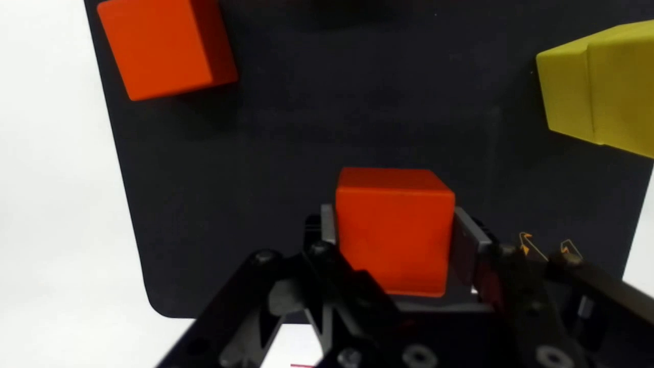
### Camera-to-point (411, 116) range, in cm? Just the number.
25.5

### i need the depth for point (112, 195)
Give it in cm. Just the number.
29.4

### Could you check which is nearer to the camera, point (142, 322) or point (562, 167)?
point (562, 167)

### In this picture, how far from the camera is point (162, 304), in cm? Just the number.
32.4

